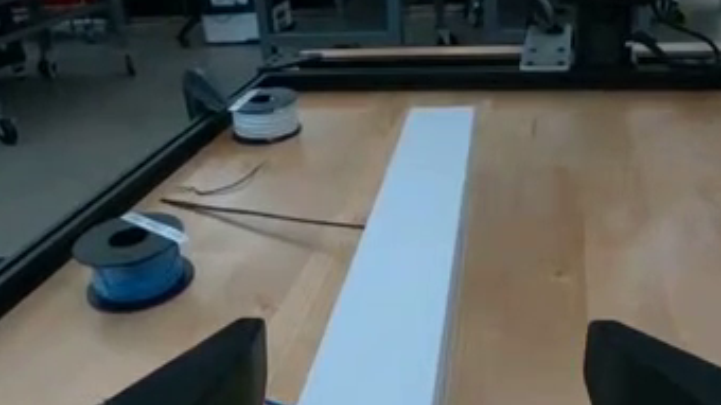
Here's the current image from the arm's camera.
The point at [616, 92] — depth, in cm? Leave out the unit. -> 68
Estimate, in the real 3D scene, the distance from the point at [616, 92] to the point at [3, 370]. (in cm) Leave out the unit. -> 58
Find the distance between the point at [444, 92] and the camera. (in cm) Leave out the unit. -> 73
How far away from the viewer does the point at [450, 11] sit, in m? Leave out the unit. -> 3.47
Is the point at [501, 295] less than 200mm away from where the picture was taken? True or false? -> False.
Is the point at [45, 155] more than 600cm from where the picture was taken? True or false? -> False.
